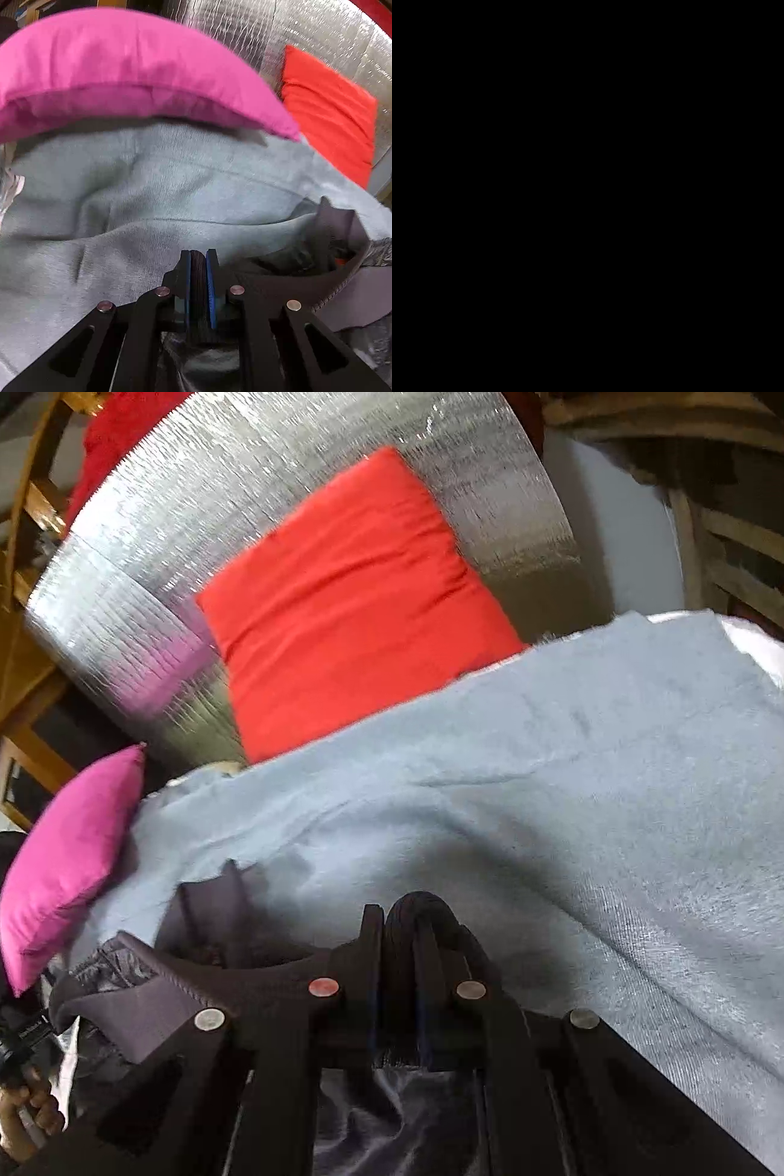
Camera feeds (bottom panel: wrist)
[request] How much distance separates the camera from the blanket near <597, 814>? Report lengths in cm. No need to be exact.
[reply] 18 cm
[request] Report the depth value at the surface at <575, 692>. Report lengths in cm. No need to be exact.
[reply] 24 cm
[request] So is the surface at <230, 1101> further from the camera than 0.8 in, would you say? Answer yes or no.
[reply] yes
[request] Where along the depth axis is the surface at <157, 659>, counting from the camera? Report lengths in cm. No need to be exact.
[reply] 62 cm
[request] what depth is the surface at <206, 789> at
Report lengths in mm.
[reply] 401 mm
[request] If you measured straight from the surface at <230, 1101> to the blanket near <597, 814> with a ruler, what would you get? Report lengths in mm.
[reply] 198 mm
